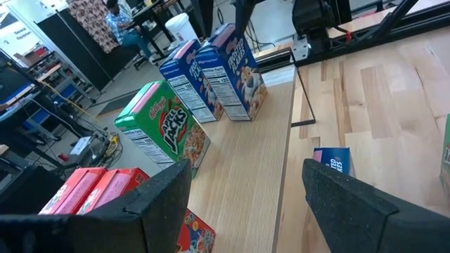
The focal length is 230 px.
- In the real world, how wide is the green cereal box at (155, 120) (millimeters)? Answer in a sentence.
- Measured across, the green cereal box at (155, 120) comes to 81 mm.
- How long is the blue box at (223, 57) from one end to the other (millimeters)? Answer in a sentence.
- Lengthwise, the blue box at (223, 57) comes in at around 132 mm.
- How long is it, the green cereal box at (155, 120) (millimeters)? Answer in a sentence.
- The overall length of the green cereal box at (155, 120) works out to 126 mm.
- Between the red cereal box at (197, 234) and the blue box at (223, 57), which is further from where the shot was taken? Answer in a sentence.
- Of the pair the blue box at (223, 57) and the red cereal box at (197, 234), the one farther out is the blue box.
